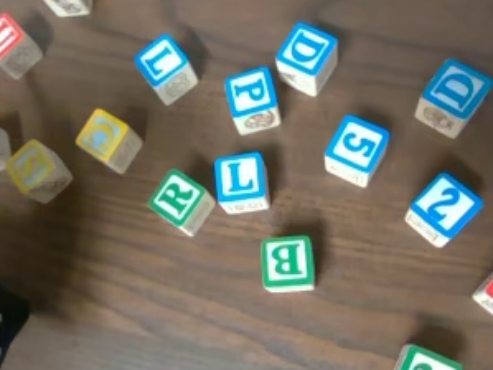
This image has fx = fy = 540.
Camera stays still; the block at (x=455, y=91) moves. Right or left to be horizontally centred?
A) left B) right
A
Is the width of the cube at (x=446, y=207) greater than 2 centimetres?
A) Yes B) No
A
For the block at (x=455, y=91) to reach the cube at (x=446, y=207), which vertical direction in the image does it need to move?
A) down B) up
A
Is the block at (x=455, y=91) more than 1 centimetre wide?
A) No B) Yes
B
